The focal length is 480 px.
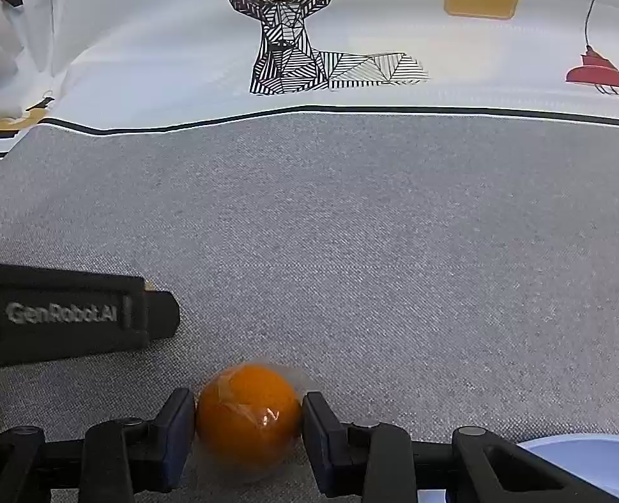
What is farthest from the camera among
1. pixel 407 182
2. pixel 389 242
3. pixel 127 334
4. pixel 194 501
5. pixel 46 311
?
pixel 407 182

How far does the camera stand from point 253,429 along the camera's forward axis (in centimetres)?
12.9

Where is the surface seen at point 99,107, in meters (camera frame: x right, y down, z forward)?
(-0.145, -0.105, 0.306)

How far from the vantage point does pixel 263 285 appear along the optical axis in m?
0.216

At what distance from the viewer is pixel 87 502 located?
0.061m

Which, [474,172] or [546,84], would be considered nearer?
[474,172]

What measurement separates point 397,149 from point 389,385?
13.8 centimetres

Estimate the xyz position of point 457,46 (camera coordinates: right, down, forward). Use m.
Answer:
(0.114, -0.154, 0.325)

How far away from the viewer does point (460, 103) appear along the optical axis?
287 mm

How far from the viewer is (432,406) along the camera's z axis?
0.573ft

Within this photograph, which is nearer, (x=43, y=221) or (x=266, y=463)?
(x=266, y=463)

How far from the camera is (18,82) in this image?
14.25 inches

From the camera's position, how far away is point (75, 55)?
0.375 meters

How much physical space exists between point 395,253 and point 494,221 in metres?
0.056

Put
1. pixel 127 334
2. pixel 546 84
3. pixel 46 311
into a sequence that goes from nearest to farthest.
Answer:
pixel 46 311
pixel 127 334
pixel 546 84

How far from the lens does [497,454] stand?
0.084m

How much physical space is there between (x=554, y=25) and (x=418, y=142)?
0.191m

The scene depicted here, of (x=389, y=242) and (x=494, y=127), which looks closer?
(x=389, y=242)

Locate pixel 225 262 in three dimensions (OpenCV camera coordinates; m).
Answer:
(-0.040, 0.005, 0.224)

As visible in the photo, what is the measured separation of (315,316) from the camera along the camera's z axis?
0.204 m

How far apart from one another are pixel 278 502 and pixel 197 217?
0.483ft

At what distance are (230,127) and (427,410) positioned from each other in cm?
20.3

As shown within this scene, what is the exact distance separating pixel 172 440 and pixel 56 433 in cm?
11.0
